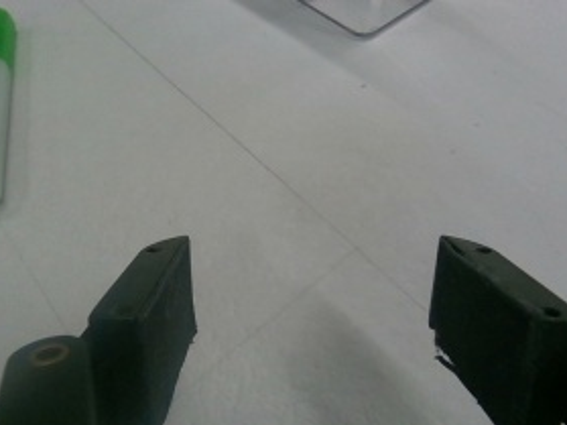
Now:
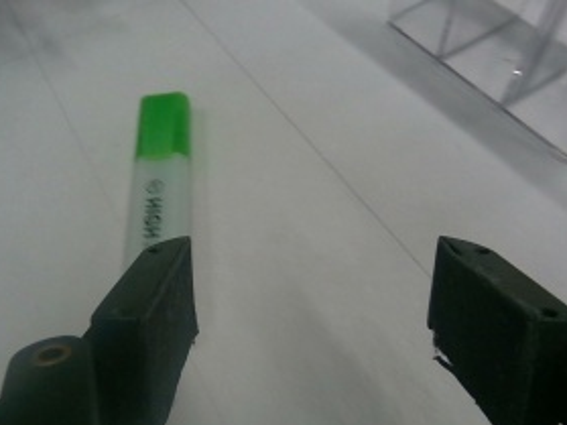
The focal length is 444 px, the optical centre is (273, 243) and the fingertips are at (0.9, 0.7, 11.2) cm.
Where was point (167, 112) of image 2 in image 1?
out of view
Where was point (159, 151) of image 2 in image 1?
out of view
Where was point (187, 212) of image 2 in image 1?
[5, 116]
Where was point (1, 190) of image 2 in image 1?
out of view
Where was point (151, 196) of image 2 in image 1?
out of view
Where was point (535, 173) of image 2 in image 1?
[329, 50]
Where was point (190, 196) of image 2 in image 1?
[9, 104]
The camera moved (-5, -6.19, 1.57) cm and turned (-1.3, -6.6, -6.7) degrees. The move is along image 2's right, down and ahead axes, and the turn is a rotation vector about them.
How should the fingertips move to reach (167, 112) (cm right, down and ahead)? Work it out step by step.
In image 1: out of view, so can't triangulate
Estimated depth: about 20.1 cm
Right of the camera = (x - centre x) * depth / focal length = (167 - 273) * 20.1 / 444 = -4.8 cm
Down from the camera = (y - centre y) * depth / focal length = (112 - 243) * 20.1 / 444 = -5.9 cm
Offset = (right, down, depth) - fingertips = (-4.8, -5.9, 20.1) - (0.9, 0.7, 11.2) = (-5.7, -6.6, 8.9) cm
Between the fingers? no
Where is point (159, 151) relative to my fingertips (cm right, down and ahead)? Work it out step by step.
In image 1: out of view, so can't triangulate
Estimated depth: about 19.0 cm
Right of the camera = (x - centre x) * depth / focal length = (159 - 273) * 19.0 / 444 = -4.9 cm
Down from the camera = (y - centre y) * depth / focal length = (151 - 243) * 19.0 / 444 = -3.9 cm
Offset = (right, down, depth) - fingertips = (-4.9, -3.9, 19.0) - (0.9, 0.7, 11.2) = (-5.8, -4.6, 7.8) cm
Between the fingers? no
